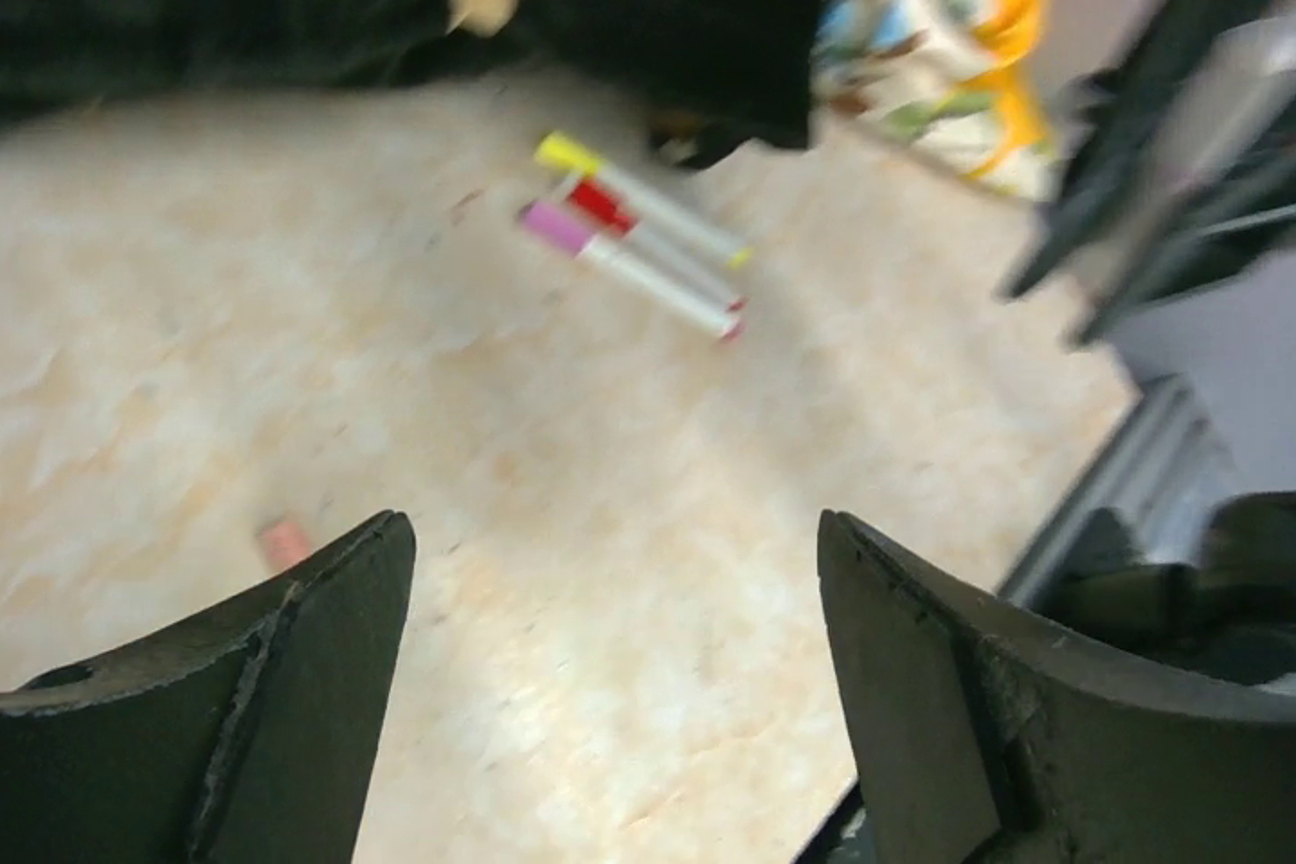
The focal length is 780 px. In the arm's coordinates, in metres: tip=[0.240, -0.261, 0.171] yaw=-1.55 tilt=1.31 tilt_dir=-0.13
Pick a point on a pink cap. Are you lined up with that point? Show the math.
Pink cap: pixel (546, 220)
Where the gripper would land, going straight down: (402, 639)
Offset right in the picture ≈ 0.040 m
Offset up in the picture ≈ 0.184 m
Picture right, in the arm's axes = (cos(yaw), sin(yaw)) = (cos(-1.55), sin(-1.55)) = (0.021, -1.000)
Picture up, in the arm's axes = (-sin(yaw), cos(yaw)) = (1.000, 0.021)
Move = offset right × picture right + offset up × picture up = 0.040 × (0.021, -1.000) + 0.184 × (1.000, 0.021) = (0.185, -0.036) m
Target = tip + move = (0.240, -0.261) + (0.185, -0.036) = (0.425, -0.297) m
Length of the move = √(0.185² + (-0.036)²) = 0.188 m
Lined up (within 0.02 m)? 0.188 ≥ 0.02, so no
